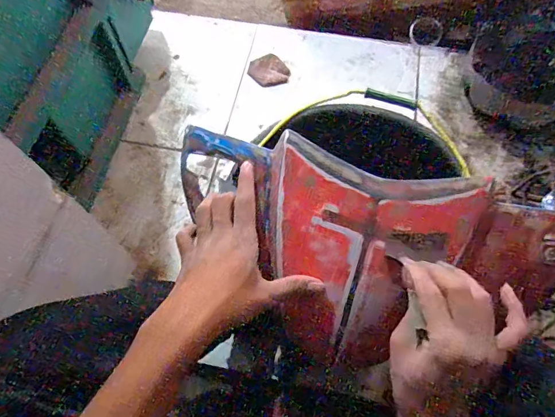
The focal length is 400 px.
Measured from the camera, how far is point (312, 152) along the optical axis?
0.378 m

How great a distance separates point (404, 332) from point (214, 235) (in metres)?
0.182

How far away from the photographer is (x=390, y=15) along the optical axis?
97.1cm

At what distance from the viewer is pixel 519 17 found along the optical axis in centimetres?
85.7

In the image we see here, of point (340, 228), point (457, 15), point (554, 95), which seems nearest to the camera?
point (340, 228)

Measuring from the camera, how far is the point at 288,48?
3.212ft

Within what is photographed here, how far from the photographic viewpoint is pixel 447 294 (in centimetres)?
32.0

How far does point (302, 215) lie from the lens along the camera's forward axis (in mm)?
383

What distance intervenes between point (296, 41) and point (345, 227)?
2.458ft

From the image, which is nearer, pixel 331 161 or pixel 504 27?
pixel 331 161

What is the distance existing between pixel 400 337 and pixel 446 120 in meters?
0.682

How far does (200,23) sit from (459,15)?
611 millimetres

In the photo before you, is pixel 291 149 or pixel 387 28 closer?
pixel 291 149

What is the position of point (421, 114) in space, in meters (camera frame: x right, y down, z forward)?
(0.198, -0.129, 0.563)

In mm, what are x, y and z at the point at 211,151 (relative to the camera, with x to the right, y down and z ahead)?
(-69, -60, 423)

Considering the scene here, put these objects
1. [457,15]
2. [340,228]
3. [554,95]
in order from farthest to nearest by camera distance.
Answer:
[457,15] → [554,95] → [340,228]

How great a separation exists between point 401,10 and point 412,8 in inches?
1.01

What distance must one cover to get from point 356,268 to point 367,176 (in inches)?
3.32

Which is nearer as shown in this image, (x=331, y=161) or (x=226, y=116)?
(x=331, y=161)

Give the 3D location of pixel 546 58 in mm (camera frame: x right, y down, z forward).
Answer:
(548, -306, 837)

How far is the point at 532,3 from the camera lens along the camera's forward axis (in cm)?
84.0

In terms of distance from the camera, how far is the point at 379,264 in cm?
36.7

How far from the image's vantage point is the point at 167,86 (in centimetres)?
92.6
